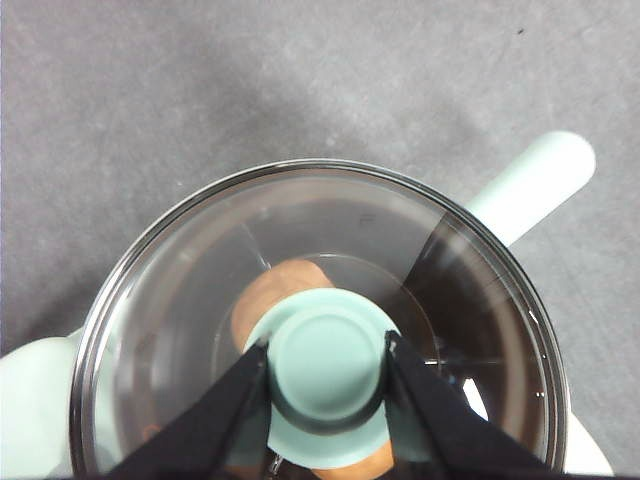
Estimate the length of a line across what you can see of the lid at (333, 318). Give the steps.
True span: about 16.3 cm
Endpoints: (88, 318), (546, 318)
Span in pixels = 546 - 88 = 458 px
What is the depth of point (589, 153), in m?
0.218
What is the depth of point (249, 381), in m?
0.096
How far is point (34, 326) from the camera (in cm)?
30.5
